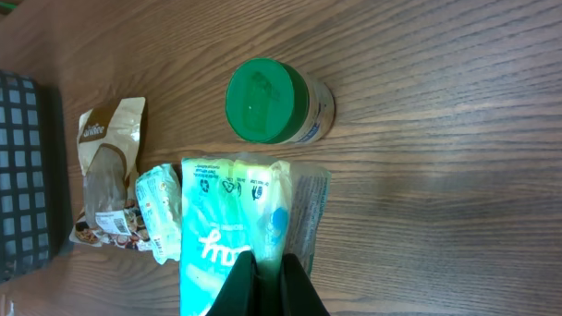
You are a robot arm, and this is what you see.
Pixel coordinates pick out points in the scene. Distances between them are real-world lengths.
Input: Any idea how far the spot at pixel (354,310) is from the spot at pixel (251,19)?
Output: 319 millimeters
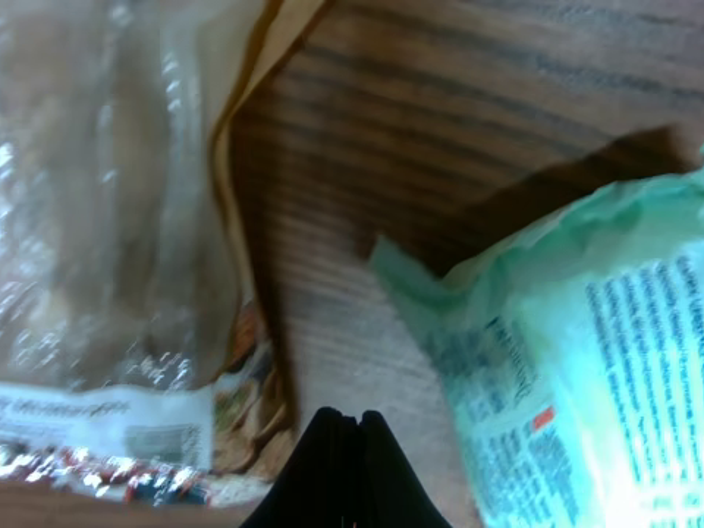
Input: Any idea how far the spot at pixel (649,62) is from the spot at pixel (46,431)?
Output: 142 millimeters
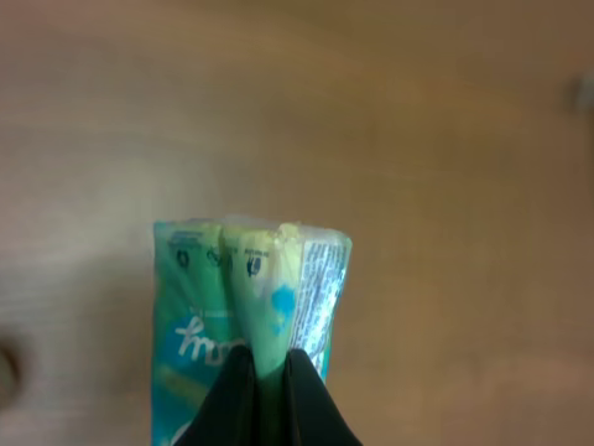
Input: Any idea how far the spot at pixel (29,245) is from the spot at pixel (173,171)?
Output: 127 millimeters
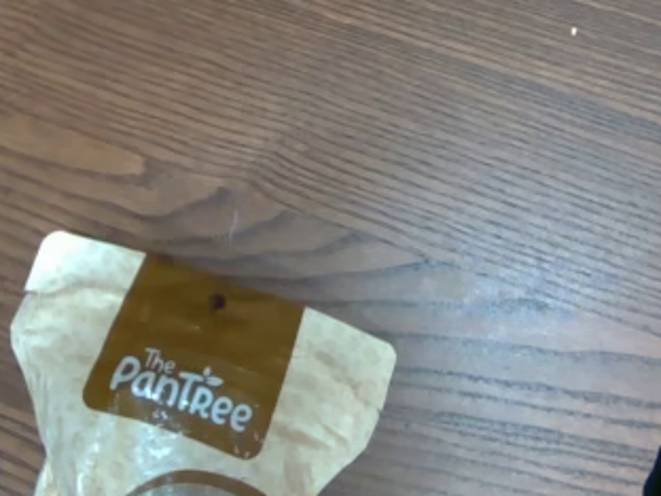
Input: Any idea how far the spot at pixel (310,338) is from the spot at pixel (530,378)?
Output: 96 millimeters
